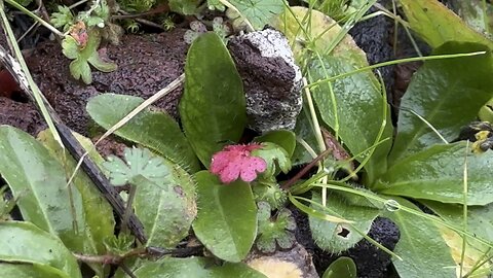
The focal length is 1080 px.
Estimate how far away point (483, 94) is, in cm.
46.5
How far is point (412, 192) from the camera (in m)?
0.458
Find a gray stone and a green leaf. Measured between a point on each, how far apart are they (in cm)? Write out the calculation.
Gray stone: pixel (268, 79), depth: about 42.3 cm
Green leaf: pixel (212, 98), depth: about 43.1 cm
Offset across the image: about 2.3 cm
Depth offset = 43.1 - 42.3 = 0.8 cm
Total distance = sqrt(offset across the image^2 + depth offset^2) = sqrt(2.3^2 + 0.8^2) = 2.4 cm
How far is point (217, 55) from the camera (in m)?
0.420
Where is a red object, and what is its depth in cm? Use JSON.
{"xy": [237, 163], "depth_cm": 40.7}
